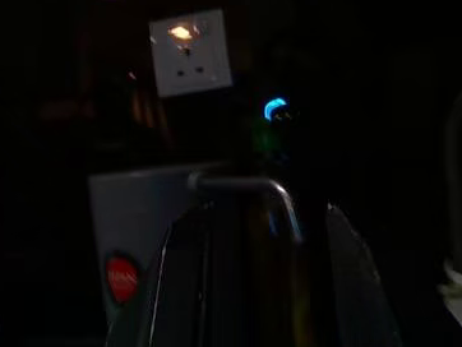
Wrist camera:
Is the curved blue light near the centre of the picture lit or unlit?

Lit.

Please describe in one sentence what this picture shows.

The picture shows a very dark, blurry scene with a white wall socket, a pale box-like object bearing a red label, a curved metallic bar, a small glowing blue light, and dark gripper fingers in the foreground.

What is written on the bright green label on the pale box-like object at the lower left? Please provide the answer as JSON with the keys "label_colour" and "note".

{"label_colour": "red", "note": "The label is red rather than green, and its lettering is too blurry to read with certainty."}

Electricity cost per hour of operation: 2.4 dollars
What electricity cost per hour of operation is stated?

The stated electricity cost is 2.4 dollars per hour of operation.

Give me the width of the wall socket seen at 192,52, please. Measure in centimeters. A rough figure will do. Answer in JSON.

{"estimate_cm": 8}

